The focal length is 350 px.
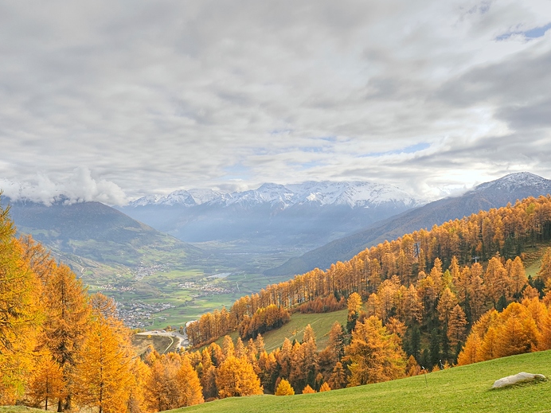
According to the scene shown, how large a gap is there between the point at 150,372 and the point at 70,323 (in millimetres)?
27071

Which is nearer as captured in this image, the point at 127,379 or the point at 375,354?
the point at 127,379

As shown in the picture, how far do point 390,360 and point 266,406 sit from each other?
125 feet

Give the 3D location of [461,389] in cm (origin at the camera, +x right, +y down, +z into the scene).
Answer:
(1366, 1378, 2822)

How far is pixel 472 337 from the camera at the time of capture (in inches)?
2683

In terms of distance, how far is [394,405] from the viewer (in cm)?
2598

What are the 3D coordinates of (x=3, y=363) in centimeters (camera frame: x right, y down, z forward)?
(-1645, 947, 1932)

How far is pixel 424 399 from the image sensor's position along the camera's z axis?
26.4m

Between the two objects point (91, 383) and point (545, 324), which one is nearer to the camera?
point (91, 383)

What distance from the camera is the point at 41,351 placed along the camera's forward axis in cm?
2750

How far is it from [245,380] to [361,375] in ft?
66.4

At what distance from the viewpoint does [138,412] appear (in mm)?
44577

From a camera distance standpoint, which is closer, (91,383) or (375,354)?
(91,383)

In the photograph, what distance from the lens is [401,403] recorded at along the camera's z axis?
2614cm

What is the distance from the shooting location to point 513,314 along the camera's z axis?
61.8 meters

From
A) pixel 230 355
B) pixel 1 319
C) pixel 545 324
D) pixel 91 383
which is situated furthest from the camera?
pixel 230 355

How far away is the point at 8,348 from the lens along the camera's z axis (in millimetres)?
19900

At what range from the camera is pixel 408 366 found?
76.0 m

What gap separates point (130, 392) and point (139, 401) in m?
6.04

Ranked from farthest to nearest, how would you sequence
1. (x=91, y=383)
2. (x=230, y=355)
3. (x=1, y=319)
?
1. (x=230, y=355)
2. (x=91, y=383)
3. (x=1, y=319)

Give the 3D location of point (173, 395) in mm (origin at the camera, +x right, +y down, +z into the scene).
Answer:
(-16212, 29451, 52919)

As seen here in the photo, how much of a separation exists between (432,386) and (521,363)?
492 inches

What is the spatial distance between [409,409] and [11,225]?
28729 millimetres
